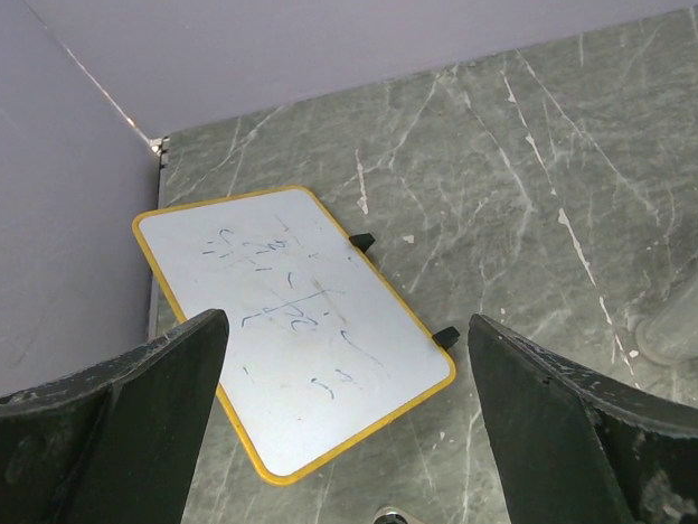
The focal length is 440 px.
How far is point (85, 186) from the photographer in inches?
20.31

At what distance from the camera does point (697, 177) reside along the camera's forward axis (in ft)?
1.625

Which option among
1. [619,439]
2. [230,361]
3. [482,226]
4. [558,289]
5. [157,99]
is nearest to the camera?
[619,439]

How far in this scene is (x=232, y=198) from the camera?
0.495 meters

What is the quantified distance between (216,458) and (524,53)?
0.658 metres

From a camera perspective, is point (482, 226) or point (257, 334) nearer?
point (257, 334)

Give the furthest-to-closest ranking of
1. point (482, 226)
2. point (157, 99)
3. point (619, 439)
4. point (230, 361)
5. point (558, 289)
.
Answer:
point (157, 99), point (482, 226), point (558, 289), point (230, 361), point (619, 439)

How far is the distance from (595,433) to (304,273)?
15.41 inches

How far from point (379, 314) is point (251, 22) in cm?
40.1

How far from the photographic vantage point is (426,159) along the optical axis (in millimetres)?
572

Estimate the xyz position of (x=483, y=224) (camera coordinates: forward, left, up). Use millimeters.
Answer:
(517, -159, 44)

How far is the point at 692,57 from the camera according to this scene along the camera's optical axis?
1.863 ft

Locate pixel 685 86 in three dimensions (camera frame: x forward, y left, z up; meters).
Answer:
(0.550, -0.426, 0.222)

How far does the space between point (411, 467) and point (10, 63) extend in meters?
0.570

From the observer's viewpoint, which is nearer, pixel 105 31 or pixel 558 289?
pixel 558 289

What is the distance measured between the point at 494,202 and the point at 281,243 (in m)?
0.260

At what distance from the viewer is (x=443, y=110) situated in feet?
1.977

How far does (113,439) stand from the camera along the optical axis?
8.0 centimetres

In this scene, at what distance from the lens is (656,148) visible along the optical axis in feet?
1.706

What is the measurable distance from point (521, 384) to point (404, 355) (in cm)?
32.1

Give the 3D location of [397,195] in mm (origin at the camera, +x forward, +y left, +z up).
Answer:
(556, -62, 84)

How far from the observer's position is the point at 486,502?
1.296 ft

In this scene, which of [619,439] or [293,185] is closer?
[619,439]
